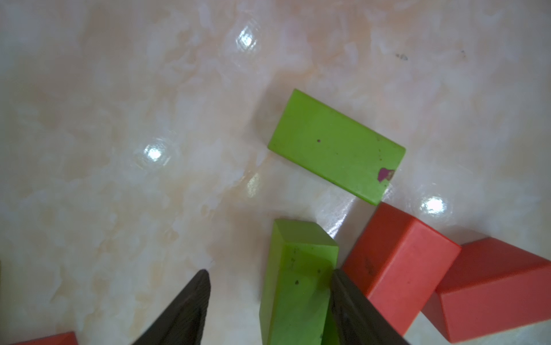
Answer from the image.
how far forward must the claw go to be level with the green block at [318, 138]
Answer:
About 0.025 metres
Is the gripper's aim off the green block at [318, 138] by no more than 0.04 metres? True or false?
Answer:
False
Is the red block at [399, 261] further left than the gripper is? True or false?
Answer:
False
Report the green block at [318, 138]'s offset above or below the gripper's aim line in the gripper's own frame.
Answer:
0.059 metres up
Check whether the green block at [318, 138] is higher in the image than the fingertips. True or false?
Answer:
True
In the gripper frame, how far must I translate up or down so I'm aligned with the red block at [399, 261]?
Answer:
0.007 metres up
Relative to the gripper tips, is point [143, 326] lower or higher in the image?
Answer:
Lower
